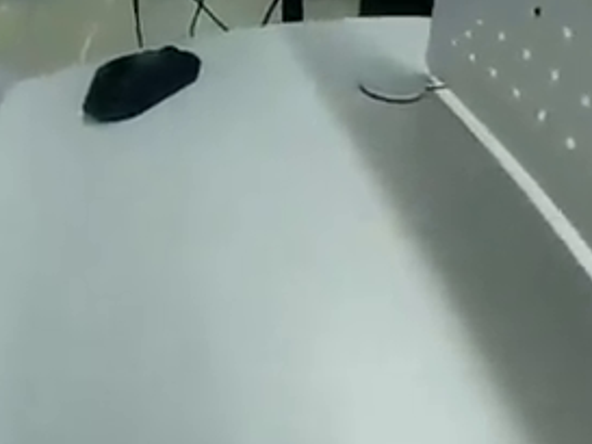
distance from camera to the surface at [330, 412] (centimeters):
15.8
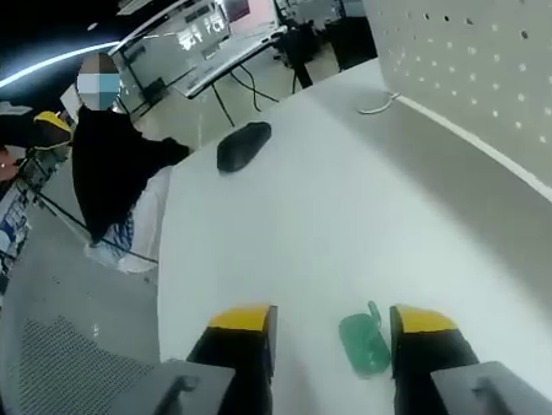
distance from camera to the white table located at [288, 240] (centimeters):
23.6
